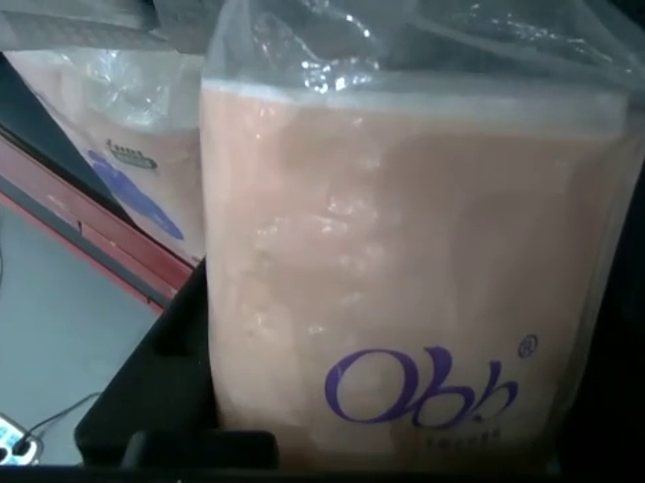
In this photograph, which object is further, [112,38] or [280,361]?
[112,38]

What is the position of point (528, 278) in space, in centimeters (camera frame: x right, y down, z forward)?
(2.9, 0.5, 6.0)

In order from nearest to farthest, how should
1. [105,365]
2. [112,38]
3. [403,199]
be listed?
[403,199] < [112,38] < [105,365]

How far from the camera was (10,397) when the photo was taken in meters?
1.292

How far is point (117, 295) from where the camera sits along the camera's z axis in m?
1.377

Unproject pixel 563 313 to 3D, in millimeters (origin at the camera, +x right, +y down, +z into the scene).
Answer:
(37, 11, 64)

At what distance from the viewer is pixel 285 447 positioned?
0.072 metres

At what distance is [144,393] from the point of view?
7.5 cm

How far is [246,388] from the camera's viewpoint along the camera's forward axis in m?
0.072

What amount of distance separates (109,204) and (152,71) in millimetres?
267

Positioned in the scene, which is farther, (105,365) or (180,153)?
(105,365)

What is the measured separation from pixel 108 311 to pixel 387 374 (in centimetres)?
146.5

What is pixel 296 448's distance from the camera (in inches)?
2.83

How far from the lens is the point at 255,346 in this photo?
68 millimetres

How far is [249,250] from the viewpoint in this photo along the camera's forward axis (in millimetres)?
65

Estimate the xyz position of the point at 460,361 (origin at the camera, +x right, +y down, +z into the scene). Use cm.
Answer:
(2.0, 1.8, 6.3)

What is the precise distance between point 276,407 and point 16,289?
64.45 inches

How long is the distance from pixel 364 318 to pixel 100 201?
1.420 feet

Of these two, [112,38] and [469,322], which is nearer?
[469,322]

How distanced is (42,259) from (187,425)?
1618 millimetres

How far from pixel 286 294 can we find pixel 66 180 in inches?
18.30

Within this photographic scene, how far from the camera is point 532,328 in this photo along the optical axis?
63 mm

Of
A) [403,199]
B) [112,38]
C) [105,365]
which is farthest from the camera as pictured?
[105,365]
